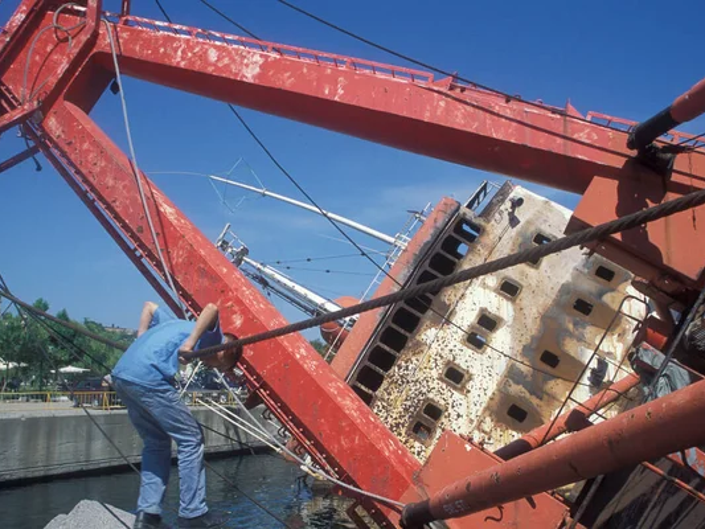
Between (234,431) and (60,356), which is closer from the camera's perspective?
(234,431)

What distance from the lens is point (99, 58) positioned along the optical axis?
21.3ft

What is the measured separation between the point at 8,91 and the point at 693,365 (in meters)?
7.49

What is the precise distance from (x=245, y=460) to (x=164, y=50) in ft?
77.1

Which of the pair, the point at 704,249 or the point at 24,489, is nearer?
the point at 704,249

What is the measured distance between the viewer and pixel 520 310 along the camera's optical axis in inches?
494

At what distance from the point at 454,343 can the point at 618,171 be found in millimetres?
7505

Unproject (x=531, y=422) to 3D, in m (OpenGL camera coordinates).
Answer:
(3.32, -2.94, -11.84)

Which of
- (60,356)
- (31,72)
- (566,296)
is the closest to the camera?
(31,72)

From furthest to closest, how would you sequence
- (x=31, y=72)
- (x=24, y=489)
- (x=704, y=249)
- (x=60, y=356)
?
(x=60, y=356) > (x=24, y=489) > (x=31, y=72) > (x=704, y=249)

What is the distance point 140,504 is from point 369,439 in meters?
1.74

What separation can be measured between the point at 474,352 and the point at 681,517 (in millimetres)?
6962

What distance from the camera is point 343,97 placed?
593 cm

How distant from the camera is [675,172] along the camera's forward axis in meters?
5.45

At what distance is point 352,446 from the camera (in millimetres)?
5103

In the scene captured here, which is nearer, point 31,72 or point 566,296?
point 31,72

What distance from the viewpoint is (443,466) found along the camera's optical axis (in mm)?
4847

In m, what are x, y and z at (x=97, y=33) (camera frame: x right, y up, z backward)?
(-2.53, 2.28, -6.39)

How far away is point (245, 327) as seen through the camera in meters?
5.36

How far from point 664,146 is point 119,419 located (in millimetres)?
20630

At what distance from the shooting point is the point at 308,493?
19.5 metres

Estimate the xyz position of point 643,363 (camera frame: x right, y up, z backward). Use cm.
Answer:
(305, -103, -666)

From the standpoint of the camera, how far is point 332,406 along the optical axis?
5.16 metres
